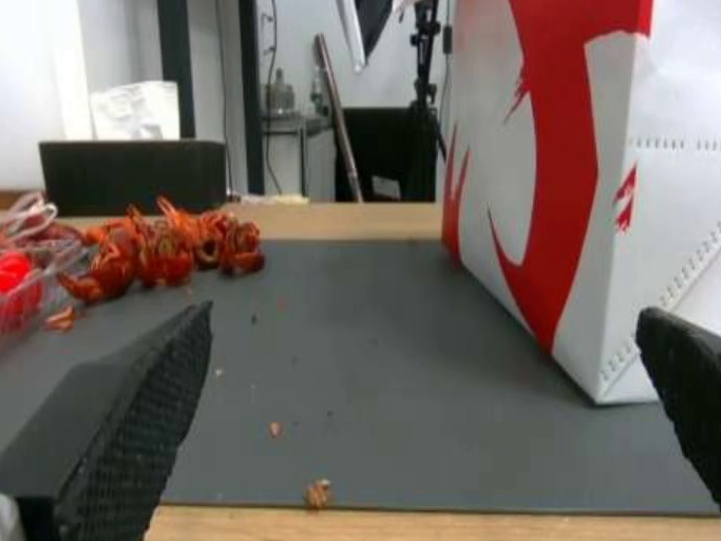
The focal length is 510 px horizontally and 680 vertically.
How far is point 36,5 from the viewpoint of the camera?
76.9 centimetres

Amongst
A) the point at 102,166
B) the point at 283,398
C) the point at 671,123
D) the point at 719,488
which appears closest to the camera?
the point at 719,488

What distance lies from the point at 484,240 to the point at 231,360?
0.188 meters

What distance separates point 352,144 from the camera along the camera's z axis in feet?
8.908

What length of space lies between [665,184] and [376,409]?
157mm

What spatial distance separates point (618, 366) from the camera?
0.790 feet

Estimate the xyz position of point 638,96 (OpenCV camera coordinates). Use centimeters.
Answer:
(12.1, -5.7, 21.8)

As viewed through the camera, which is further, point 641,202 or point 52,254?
point 52,254

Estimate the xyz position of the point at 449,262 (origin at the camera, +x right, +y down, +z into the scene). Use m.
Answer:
(0.084, -0.005, 0.478)

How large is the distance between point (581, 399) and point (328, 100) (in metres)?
2.472

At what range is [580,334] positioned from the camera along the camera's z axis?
0.835 feet

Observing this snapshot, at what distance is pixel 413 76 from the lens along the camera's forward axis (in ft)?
9.000

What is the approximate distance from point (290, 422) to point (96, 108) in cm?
66.0

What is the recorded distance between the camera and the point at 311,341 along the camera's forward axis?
1.064 ft

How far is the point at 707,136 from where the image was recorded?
0.227 meters

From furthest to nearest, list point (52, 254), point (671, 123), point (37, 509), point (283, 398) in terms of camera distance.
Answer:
point (52, 254) → point (283, 398) → point (671, 123) → point (37, 509)

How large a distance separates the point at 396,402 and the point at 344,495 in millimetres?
67

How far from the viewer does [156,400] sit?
96 millimetres

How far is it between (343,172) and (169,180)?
1.987 meters

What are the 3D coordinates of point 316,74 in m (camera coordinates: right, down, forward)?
(-0.228, -0.768, 2.713)

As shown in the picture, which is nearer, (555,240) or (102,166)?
(555,240)

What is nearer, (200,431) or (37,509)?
(37,509)

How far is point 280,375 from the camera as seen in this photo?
28.5 cm
